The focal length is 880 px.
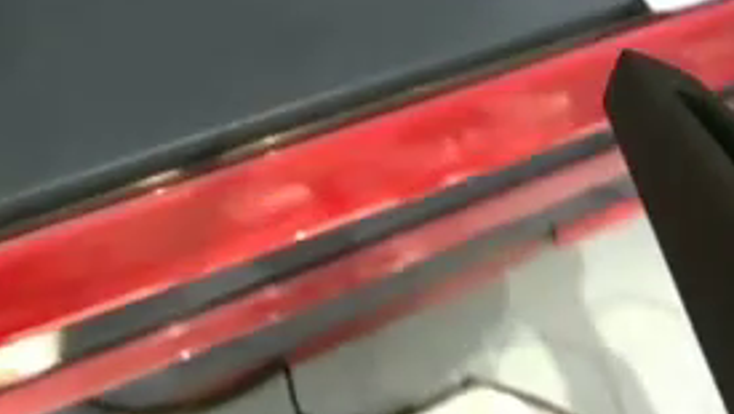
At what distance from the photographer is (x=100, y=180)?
0.728ft

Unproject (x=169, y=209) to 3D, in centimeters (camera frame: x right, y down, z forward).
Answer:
(-5.3, 0.1, 22.9)

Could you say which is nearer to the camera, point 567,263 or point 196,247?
point 196,247

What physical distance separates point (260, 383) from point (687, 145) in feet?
3.311

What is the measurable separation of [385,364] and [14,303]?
101.4cm

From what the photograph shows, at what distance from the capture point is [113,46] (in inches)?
9.09

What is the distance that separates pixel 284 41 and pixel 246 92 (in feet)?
0.065

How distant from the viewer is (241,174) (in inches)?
9.35

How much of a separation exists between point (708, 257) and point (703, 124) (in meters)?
0.017

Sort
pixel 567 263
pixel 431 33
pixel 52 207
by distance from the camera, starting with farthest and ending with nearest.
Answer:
pixel 567 263, pixel 431 33, pixel 52 207

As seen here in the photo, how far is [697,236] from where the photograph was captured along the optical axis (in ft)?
0.361

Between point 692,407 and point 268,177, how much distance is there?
47.35 inches

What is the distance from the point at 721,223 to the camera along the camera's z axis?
0.345 feet

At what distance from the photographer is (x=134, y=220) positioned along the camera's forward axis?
0.737ft

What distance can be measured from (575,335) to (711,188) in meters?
1.244

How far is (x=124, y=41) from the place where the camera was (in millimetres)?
232

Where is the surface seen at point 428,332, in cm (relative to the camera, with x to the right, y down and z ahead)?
(7.5, 16.8, 124.0)

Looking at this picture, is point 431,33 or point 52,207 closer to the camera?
point 52,207

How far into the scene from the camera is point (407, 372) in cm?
121.9

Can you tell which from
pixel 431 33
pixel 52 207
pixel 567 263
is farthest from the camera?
pixel 567 263

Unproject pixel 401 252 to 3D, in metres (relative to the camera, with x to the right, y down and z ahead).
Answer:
(0.023, 0.035, 0.717)

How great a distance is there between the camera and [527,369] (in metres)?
1.275

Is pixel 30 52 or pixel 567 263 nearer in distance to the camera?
pixel 30 52
